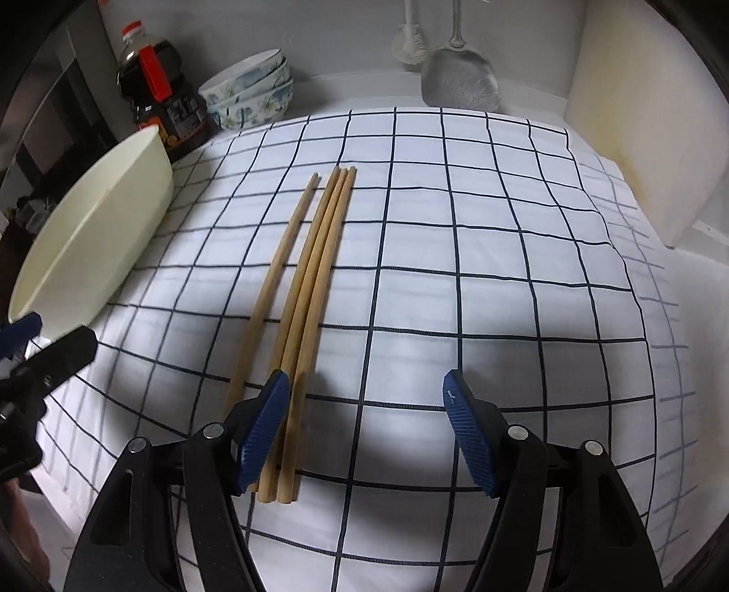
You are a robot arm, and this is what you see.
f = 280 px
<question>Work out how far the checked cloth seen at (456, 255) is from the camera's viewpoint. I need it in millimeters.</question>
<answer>It's roughly 165 mm from the lens.</answer>
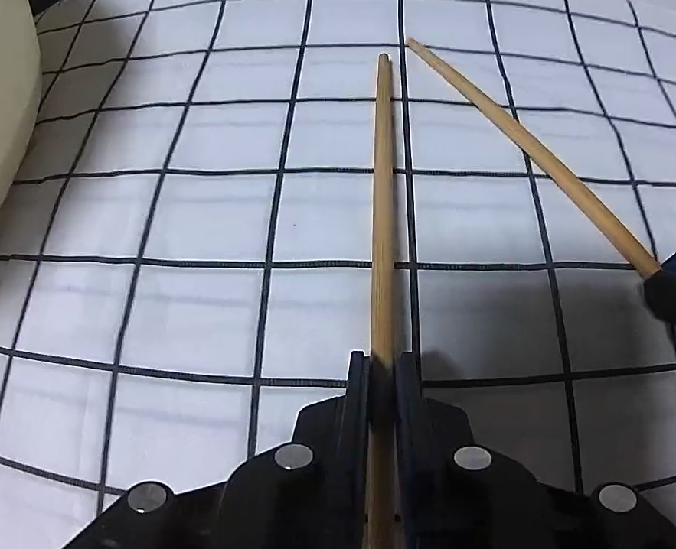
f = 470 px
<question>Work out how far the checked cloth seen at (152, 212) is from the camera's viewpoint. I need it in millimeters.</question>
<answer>It's roughly 165 mm from the lens.</answer>
